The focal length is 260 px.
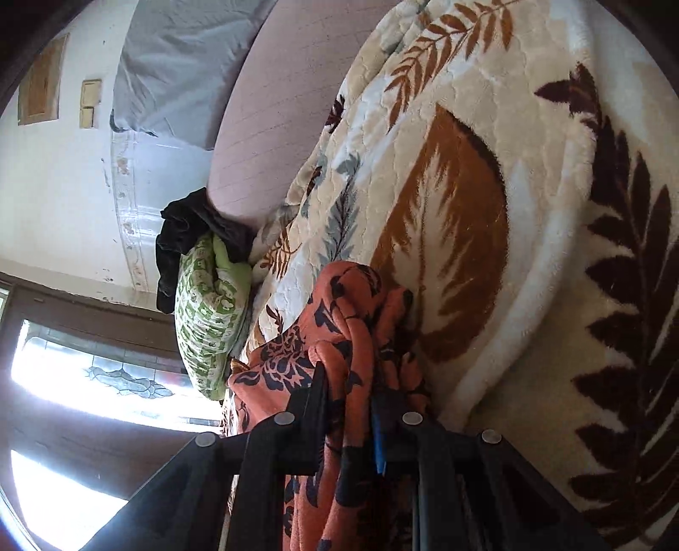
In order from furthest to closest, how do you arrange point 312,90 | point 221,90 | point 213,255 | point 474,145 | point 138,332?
point 138,332, point 213,255, point 221,90, point 312,90, point 474,145

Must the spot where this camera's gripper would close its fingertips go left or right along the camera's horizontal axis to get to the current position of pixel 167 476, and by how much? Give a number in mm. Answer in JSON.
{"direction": "left", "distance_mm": 51}

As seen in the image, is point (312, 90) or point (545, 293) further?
point (312, 90)

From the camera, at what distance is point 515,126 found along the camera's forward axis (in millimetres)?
90

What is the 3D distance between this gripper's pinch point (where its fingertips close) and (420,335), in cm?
4.6

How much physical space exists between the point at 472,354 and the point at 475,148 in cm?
11.2

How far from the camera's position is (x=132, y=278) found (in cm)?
100.2

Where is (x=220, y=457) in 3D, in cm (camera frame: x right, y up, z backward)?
(-3.9, -5.0, -6.3)

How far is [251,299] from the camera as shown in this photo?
1.811 feet

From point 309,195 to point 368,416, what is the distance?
12.08 inches

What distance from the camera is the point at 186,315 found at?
20.73 inches

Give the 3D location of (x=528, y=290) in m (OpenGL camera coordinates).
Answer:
(0.067, 0.003, -0.077)

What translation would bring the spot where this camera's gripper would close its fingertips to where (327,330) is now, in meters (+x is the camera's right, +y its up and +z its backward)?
(-0.010, 0.019, -0.008)

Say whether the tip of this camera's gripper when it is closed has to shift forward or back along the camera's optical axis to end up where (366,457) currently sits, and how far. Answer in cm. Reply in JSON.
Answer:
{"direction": "back", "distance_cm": 4.6}

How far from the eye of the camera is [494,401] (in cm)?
9.3

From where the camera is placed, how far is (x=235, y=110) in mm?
322

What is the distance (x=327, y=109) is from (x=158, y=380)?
4.293 feet

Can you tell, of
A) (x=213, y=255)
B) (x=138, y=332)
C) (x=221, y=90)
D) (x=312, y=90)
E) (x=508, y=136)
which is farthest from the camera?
(x=138, y=332)

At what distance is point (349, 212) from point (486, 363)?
0.593 ft

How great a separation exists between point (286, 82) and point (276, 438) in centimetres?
39.7

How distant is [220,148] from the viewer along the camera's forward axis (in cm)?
38.7

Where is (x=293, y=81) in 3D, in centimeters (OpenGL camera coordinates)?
(-6.9, 29.7, -25.8)

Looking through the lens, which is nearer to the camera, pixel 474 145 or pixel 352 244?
pixel 474 145

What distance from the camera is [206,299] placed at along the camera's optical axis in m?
0.473

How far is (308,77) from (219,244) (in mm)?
418

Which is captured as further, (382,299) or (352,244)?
(352,244)

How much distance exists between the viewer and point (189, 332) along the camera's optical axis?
0.546m
